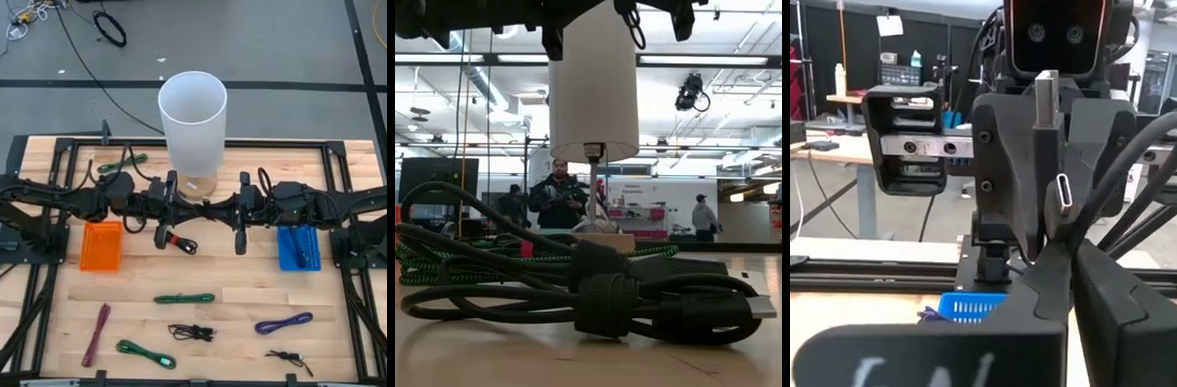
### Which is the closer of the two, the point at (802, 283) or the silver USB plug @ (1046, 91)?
The silver USB plug @ (1046, 91)

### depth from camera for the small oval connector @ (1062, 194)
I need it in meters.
0.11 m

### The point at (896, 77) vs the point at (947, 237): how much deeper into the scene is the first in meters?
2.04 m

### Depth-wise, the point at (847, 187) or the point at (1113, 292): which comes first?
The point at (1113, 292)

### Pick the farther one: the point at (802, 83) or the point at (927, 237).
The point at (802, 83)

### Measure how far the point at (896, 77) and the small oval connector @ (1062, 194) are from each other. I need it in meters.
4.92 m

